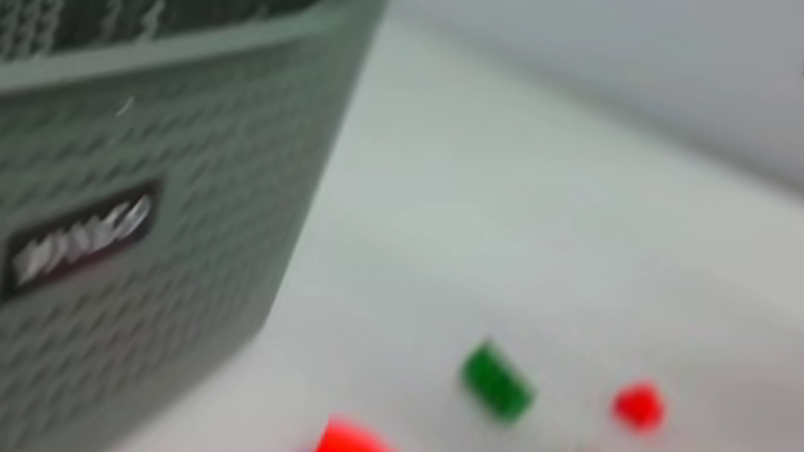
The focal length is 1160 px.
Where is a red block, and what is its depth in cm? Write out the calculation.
Location: (640, 409)
Endpoints: (613, 407), (665, 407)
Span in pixels = 665 - 613 = 52 px
True span: about 2.2 cm
Depth = focal length * true span / span in pixels = 1160 * 2.2 / 52 = 49.1 cm
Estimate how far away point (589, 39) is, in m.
0.958
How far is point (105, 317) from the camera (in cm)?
32.8
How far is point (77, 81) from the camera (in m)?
0.259
